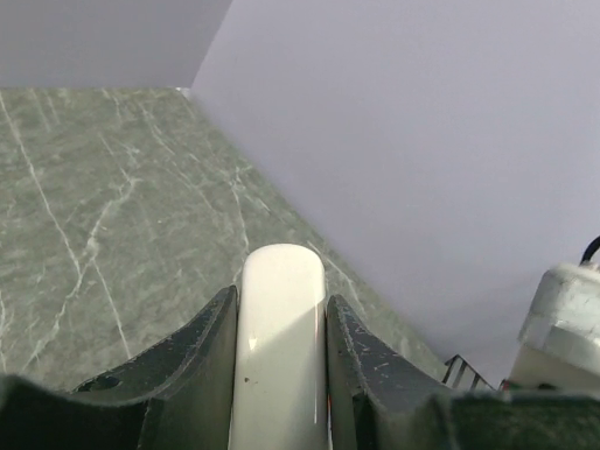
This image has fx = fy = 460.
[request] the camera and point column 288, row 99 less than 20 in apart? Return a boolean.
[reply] false
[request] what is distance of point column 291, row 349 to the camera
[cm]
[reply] 12.9 cm
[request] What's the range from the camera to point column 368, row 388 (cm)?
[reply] 7.2 cm
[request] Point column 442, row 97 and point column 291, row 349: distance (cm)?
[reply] 62.6 cm
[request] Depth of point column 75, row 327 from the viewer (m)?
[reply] 0.436 m
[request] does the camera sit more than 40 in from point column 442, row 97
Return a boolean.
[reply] false
